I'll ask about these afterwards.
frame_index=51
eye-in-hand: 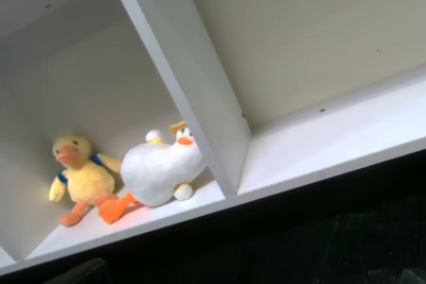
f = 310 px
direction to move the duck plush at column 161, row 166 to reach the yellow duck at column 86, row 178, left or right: left
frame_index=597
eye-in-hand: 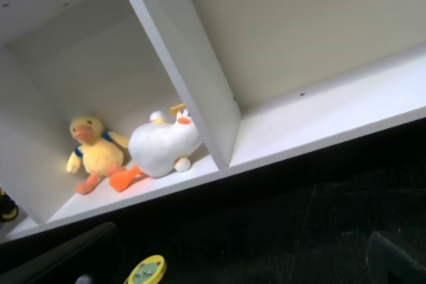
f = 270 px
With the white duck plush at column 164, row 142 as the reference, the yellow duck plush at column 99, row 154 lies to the left in the picture.
